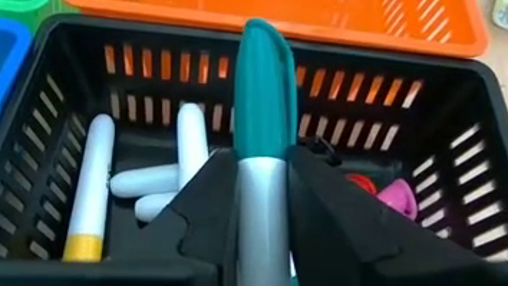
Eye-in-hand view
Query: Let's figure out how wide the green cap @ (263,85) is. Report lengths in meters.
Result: It measures about 0.015 meters.
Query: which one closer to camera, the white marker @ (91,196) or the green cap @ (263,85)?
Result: I'd say the green cap.
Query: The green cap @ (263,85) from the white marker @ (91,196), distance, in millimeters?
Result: 84 millimeters or so.
